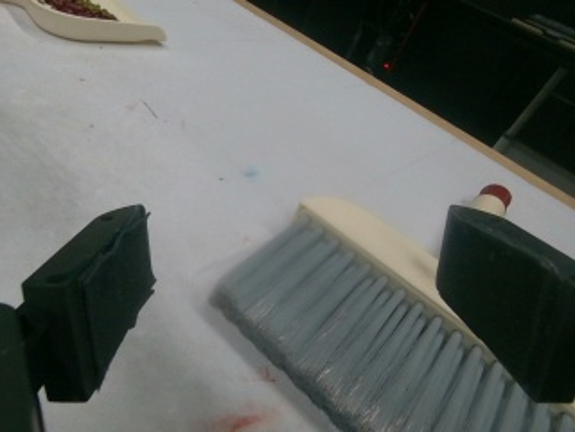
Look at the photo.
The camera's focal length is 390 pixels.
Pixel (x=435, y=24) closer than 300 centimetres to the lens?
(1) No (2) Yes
2
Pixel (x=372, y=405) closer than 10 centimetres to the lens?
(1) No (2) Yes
1
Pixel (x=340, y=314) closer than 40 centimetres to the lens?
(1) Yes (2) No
1
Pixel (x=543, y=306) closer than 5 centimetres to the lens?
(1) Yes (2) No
2
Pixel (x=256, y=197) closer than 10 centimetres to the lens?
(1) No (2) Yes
1
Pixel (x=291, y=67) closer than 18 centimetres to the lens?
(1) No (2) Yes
1
